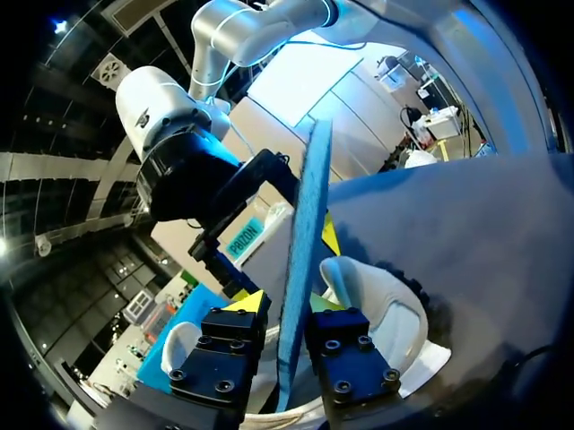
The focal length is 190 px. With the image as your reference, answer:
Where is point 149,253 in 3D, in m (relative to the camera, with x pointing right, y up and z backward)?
(-5.239, -1.325, -5.839)

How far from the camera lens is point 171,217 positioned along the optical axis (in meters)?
0.129

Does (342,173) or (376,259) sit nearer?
(376,259)

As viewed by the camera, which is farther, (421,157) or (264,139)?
(264,139)

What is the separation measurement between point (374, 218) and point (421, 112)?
97.88 inches

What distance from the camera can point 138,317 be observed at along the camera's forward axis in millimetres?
2010

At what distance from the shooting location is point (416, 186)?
0.265 metres

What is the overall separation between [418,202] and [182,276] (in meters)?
7.036

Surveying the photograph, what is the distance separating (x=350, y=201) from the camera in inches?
18.51

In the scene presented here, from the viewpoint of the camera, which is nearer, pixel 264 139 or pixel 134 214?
pixel 264 139

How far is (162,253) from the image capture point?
5957 millimetres

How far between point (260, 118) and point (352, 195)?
1842 mm

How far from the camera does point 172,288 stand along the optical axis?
581.0 centimetres

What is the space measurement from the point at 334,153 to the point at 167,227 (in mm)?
2426

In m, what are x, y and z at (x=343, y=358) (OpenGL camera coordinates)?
(0.022, -0.053, -0.056)

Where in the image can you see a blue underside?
[300,260]

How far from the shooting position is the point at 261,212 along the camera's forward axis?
2074mm

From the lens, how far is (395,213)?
0.273 m
